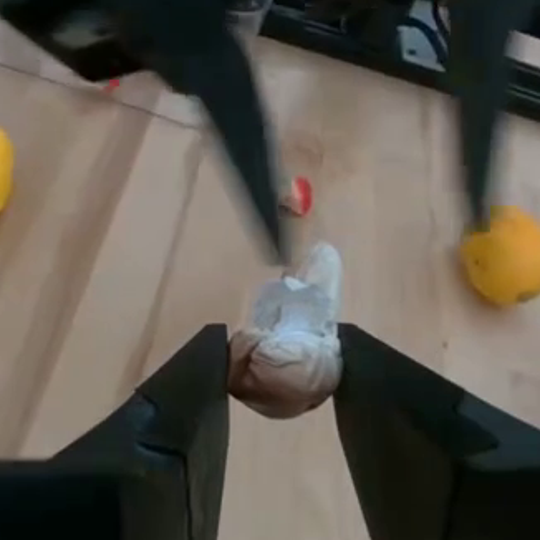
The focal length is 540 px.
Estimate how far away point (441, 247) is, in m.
0.41
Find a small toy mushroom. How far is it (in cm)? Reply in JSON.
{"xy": [287, 348], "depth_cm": 9.1}
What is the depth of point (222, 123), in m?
0.14
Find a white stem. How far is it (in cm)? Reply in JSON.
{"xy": [308, 292], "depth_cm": 10.4}
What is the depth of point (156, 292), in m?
0.33
